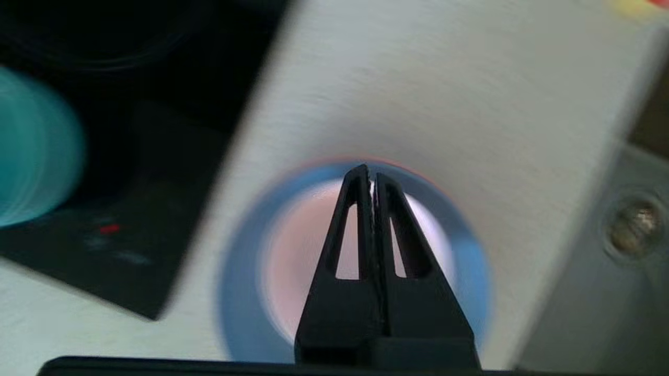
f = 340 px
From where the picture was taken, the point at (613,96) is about 29.0 centimetres away.
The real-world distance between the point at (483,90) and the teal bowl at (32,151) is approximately 33.2 centimetres.
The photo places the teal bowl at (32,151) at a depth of 21.7 centimetres.
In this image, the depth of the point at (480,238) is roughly 29.0 centimetres.
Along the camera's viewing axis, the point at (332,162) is 27.7 centimetres out.
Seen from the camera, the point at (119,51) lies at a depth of 26.4 centimetres.
